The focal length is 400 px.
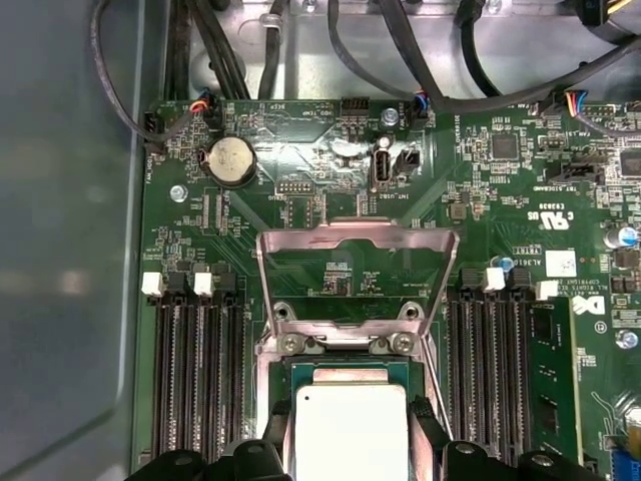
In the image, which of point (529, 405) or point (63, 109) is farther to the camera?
point (529, 405)

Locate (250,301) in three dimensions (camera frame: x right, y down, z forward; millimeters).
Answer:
(-29, 24, 172)

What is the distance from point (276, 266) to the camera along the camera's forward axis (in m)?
0.173

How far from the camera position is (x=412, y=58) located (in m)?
0.138

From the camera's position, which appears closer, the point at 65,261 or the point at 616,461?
the point at 65,261

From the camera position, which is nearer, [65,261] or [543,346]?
[65,261]

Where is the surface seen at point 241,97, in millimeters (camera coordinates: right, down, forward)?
(-38, -73, 194)

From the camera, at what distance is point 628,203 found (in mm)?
176

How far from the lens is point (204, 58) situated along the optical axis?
200 millimetres

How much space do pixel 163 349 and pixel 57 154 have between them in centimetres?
8.6

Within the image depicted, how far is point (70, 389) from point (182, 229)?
74 millimetres

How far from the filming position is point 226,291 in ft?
0.525

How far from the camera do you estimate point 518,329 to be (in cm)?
16.5

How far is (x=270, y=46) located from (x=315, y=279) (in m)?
0.121

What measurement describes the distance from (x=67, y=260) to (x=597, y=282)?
210 mm

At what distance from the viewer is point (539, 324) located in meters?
0.157

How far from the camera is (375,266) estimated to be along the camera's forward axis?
173 mm
